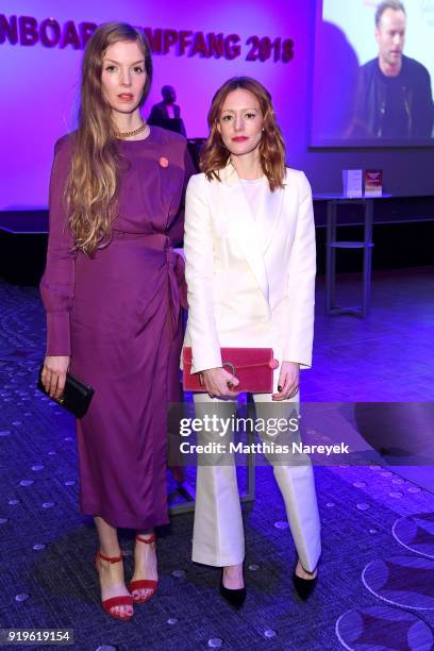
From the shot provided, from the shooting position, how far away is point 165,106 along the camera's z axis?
8.37 metres

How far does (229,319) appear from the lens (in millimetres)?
2061

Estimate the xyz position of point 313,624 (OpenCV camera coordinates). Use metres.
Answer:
(0.26, 0.82, 2.10)

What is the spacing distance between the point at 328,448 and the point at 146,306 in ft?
5.27

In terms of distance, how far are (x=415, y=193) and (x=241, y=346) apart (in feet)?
31.0

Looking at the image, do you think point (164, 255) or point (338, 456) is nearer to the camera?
point (164, 255)

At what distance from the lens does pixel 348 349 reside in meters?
5.16

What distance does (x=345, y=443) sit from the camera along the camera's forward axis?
3.49 m

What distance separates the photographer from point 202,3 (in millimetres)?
8938

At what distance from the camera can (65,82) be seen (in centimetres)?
832

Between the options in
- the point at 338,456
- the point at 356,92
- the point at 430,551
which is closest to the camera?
the point at 430,551

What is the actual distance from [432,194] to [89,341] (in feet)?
31.8

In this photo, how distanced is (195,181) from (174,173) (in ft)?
0.31

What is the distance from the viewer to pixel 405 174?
10727 millimetres

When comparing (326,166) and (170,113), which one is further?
(326,166)

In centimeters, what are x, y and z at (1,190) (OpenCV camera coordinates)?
(-231, -145, 827)

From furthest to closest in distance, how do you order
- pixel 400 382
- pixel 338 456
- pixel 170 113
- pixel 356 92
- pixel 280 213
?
pixel 356 92
pixel 170 113
pixel 400 382
pixel 338 456
pixel 280 213

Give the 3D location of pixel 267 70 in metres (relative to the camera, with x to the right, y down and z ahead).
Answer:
(0.63, -3.15, 9.53)

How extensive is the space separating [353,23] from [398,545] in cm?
837

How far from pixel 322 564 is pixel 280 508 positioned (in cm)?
41

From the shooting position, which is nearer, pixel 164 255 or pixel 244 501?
pixel 164 255

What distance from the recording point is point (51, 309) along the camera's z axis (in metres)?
2.03

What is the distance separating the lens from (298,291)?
2.09 m
